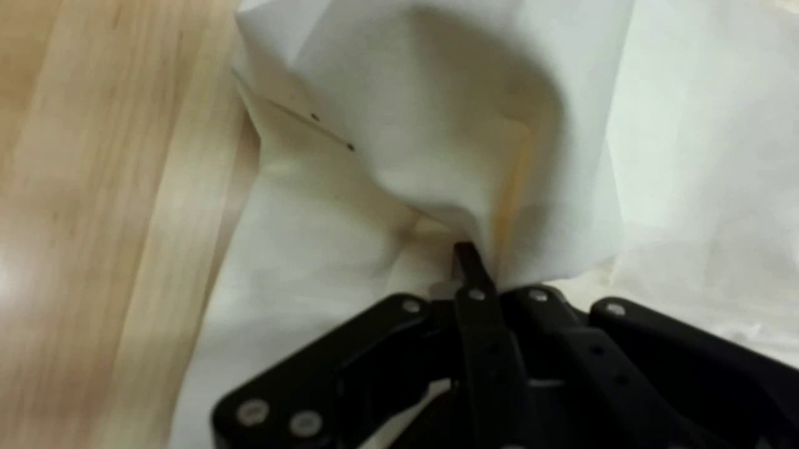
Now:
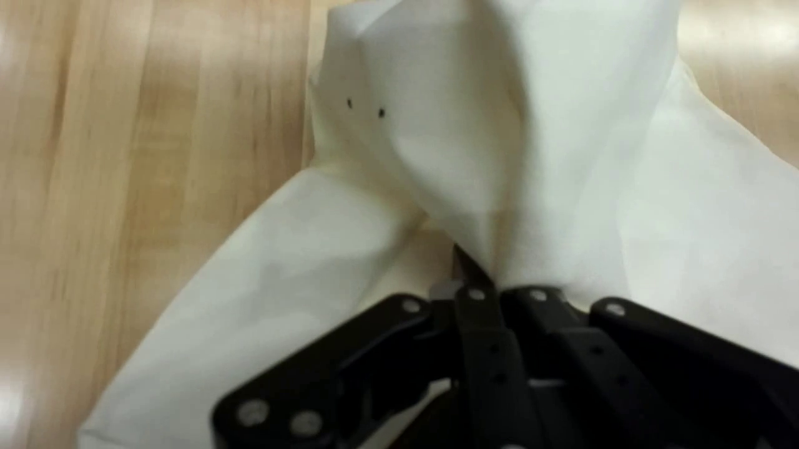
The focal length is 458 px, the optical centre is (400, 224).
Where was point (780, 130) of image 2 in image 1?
out of view
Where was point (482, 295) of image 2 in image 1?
on the gripper
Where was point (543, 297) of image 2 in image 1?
on the gripper
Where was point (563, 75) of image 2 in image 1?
out of view
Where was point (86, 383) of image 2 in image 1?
out of view
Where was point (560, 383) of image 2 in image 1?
on the gripper
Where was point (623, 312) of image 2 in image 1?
on the gripper
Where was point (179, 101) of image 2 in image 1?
out of view
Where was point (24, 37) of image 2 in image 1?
out of view
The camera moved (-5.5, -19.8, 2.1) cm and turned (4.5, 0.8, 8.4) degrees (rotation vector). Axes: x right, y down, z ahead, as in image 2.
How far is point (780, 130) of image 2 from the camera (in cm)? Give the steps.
Match in image 1: out of view, so can't triangulate
Depth ≈ 33.8 cm
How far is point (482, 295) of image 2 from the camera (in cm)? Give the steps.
Match in image 1: it moves with the camera, so can't triangulate
Depth ≈ 12.6 cm
